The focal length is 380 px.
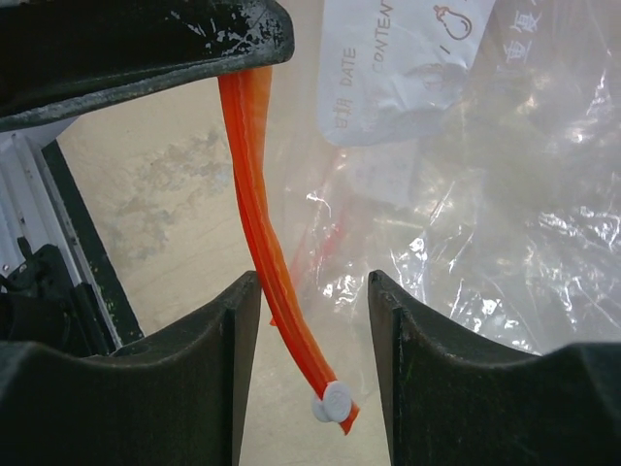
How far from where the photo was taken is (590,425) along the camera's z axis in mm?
34

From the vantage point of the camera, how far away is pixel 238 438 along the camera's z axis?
0.11 metres

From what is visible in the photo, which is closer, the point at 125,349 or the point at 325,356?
the point at 125,349

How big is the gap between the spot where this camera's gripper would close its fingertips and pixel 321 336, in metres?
0.17

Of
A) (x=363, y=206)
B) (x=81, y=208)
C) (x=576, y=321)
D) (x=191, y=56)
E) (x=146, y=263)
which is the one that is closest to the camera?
(x=191, y=56)

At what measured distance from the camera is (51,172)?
1.557 ft

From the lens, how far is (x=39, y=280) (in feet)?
1.33

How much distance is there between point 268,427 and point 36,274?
1.011 feet

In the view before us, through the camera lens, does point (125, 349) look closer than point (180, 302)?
Yes

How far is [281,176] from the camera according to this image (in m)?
0.36

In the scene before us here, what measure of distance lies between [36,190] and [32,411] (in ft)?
1.77

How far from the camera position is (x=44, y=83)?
8.8 cm

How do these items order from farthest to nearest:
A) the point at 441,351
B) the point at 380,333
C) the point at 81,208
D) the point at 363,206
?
the point at 81,208 > the point at 363,206 > the point at 380,333 > the point at 441,351

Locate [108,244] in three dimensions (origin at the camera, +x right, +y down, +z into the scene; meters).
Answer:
(-0.224, 0.006, 0.406)

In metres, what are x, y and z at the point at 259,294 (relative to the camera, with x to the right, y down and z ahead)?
(-0.022, 0.021, 0.144)

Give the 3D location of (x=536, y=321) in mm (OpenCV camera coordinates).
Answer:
(151, 58, 261)

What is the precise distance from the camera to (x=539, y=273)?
270 millimetres

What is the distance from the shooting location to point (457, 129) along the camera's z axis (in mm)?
324

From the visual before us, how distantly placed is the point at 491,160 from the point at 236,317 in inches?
10.80

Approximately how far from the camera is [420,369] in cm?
7.6

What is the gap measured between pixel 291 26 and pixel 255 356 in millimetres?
269

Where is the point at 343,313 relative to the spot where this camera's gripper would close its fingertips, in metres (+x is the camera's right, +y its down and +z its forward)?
(0.022, 0.044, 0.155)

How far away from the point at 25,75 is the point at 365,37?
0.09m

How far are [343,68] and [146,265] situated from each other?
1.071 feet

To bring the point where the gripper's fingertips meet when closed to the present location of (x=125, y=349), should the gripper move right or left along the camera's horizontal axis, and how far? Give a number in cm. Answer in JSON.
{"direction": "left", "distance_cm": 3.7}

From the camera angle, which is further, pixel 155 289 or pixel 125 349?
pixel 155 289

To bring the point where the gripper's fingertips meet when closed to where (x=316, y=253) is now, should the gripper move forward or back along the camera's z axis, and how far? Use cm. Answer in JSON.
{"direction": "forward", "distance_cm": 17.9}
